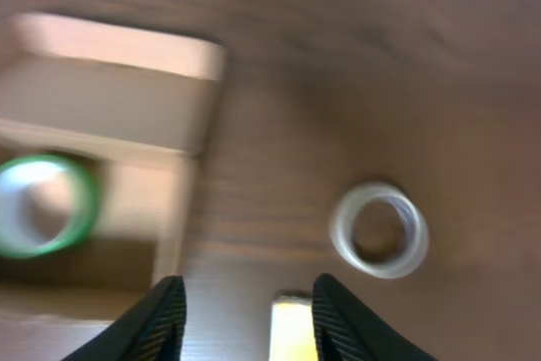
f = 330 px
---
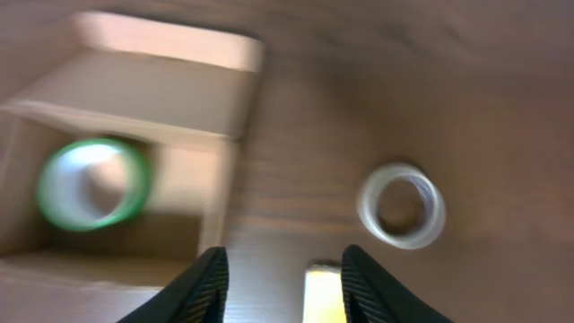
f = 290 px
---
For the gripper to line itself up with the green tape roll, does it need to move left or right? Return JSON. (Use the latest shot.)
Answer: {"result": "left"}
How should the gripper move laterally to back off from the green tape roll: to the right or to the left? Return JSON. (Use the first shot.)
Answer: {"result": "right"}
